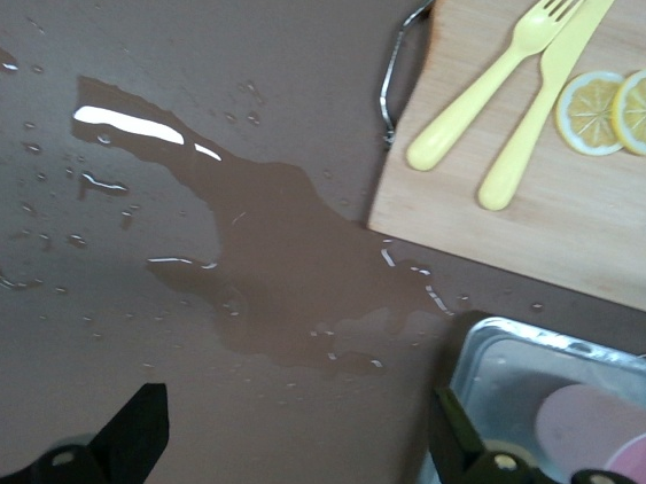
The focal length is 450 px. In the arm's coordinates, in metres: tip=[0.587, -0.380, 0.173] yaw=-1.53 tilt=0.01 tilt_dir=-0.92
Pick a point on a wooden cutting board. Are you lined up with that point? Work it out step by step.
Wooden cutting board: pixel (592, 226)
Going straight down, the gripper lands at: (311, 305)
Gap right in the picture ≈ 0.205 m
Gap up in the picture ≈ 0.058 m
Picture right, in the arm's axes = (cos(yaw), sin(yaw)) = (cos(-1.53), sin(-1.53)) = (0.041, -0.999)
Picture up, in the arm's axes = (-sin(yaw), cos(yaw)) = (0.999, 0.041)
Move = gap right · picture right + gap up · picture up = 0.205 · (0.041, -0.999) + 0.058 · (0.999, 0.041) = (0.066, -0.202) m
Goal = tip + move = (0.587, -0.380) + (0.066, -0.202) = (0.653, -0.582) m
Distance to move = √(0.066² + (-0.202)²) = 0.213 m
Lined up (within 0.02 m)? 0.213 ≥ 0.02, so no
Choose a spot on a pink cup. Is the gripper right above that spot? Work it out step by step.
Pink cup: pixel (588, 428)
Going straight down, the gripper lands at: (311, 305)
Gap right in the picture ≈ 0.164 m
Gap up in the picture ≈ -0.058 m
Picture right, in the arm's axes = (cos(yaw), sin(yaw)) = (cos(-1.53), sin(-1.53)) = (0.041, -0.999)
Picture up, in the arm's axes = (-sin(yaw), cos(yaw)) = (0.999, 0.041)
Move = gap right · picture right + gap up · picture up = 0.164 · (0.041, -0.999) + (-0.058) · (0.999, 0.041) = (-0.051, -0.166) m
Goal = tip + move = (0.587, -0.380) + (-0.051, -0.166) = (0.536, -0.546) m
Distance to move = √((-0.051)² + (-0.166)²) = 0.174 m
Lined up (within 0.02 m)? 0.174 ≥ 0.02, so no
